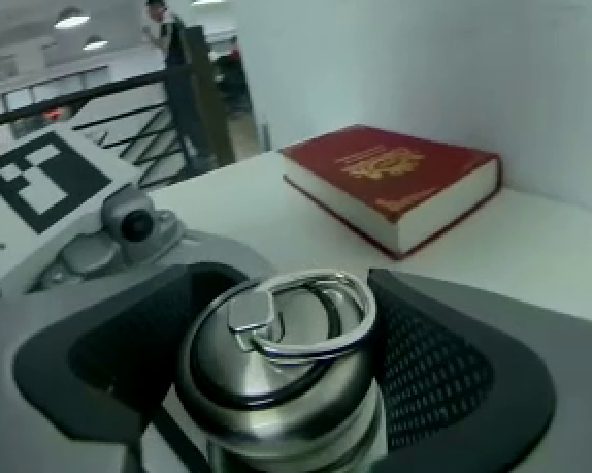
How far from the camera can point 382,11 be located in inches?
13.95

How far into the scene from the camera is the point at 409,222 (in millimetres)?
282

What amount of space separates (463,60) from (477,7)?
0.067 m

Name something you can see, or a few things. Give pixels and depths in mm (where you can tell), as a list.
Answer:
- steel lid (265, 370): 78 mm
- wire ring (316, 317)

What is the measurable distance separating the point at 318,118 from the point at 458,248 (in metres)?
0.459

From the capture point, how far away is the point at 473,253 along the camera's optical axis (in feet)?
0.923

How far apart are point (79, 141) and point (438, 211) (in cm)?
30.3

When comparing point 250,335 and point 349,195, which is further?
point 349,195

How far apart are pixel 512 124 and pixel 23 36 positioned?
20.167 ft

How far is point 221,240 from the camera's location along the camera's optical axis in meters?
0.185

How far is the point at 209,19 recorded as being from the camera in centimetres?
379.3

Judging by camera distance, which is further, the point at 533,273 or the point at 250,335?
the point at 533,273

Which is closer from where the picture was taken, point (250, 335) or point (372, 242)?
point (250, 335)

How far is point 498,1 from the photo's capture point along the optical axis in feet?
0.741

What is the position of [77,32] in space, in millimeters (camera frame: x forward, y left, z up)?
(3753, 3782, 3148)

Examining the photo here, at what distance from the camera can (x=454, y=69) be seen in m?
0.317

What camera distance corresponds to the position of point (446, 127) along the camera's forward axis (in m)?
0.374

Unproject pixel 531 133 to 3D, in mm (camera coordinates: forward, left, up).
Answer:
(281, -257, 92)
